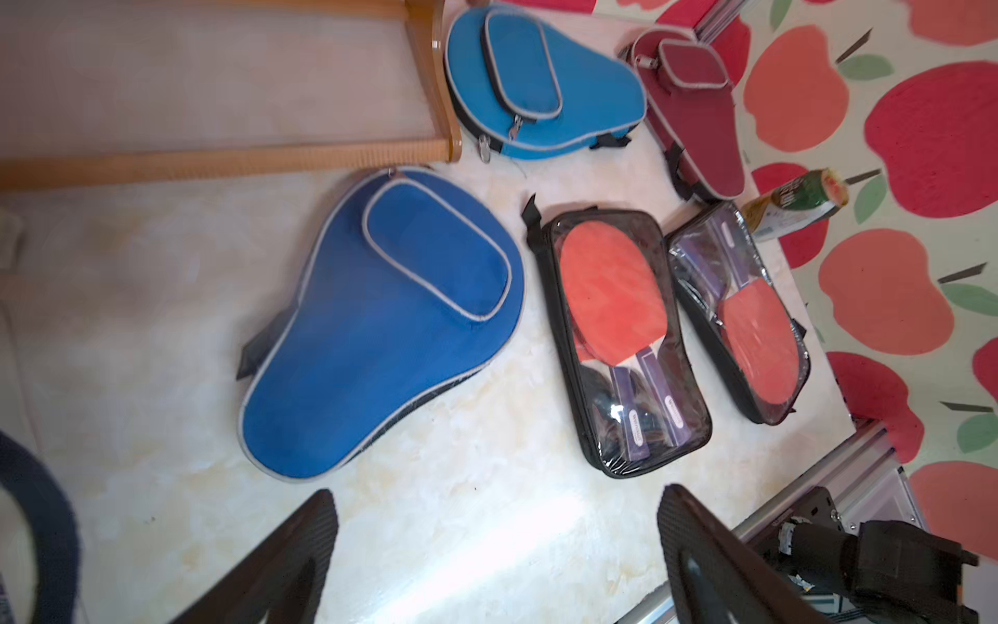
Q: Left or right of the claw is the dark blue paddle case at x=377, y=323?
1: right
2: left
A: 2
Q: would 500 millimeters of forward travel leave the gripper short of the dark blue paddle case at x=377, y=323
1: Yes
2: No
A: 2
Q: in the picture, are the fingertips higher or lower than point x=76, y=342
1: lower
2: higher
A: 1
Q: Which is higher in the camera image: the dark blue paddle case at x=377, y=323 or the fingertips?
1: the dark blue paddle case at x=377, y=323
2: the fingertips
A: 1
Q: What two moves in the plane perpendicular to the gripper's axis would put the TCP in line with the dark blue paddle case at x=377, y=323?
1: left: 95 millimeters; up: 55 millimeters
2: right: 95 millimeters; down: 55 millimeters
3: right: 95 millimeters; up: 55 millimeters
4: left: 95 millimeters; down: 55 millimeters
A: 4
